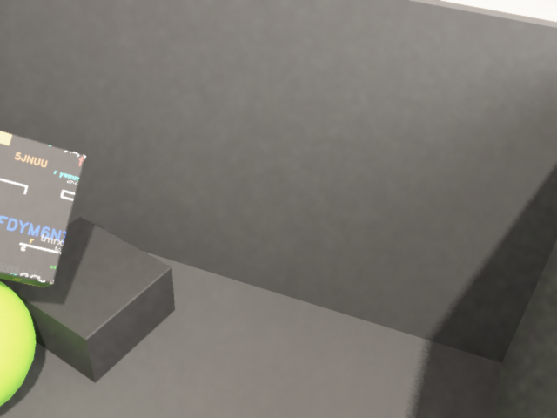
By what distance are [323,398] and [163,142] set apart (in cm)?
18.4

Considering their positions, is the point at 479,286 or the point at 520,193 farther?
the point at 479,286

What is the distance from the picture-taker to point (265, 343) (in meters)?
0.408

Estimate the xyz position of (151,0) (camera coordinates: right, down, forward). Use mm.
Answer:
(-68, -111, 340)

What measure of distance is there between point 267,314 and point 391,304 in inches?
3.23

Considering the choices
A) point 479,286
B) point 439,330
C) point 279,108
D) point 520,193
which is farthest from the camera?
point 439,330

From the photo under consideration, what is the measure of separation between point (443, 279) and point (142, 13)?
231 mm

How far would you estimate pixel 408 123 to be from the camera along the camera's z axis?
1.081 ft

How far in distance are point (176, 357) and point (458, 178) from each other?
0.658ft

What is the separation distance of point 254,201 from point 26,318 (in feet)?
0.484

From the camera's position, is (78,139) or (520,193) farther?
(78,139)

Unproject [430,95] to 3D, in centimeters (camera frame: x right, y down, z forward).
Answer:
(7.5, -5.6, 31.6)

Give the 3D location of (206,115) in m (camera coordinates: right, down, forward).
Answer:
(-0.042, -0.055, 0.373)

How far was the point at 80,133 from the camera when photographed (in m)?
0.418

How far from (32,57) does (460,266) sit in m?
0.289

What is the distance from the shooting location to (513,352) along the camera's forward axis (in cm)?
37.7

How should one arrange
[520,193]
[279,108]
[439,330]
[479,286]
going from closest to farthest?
[520,193] < [279,108] < [479,286] < [439,330]

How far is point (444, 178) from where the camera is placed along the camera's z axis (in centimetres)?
34.2

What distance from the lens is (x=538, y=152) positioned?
314 mm

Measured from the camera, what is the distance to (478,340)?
402 mm

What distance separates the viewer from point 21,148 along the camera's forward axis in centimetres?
33.1

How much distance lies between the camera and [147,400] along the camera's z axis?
0.371m
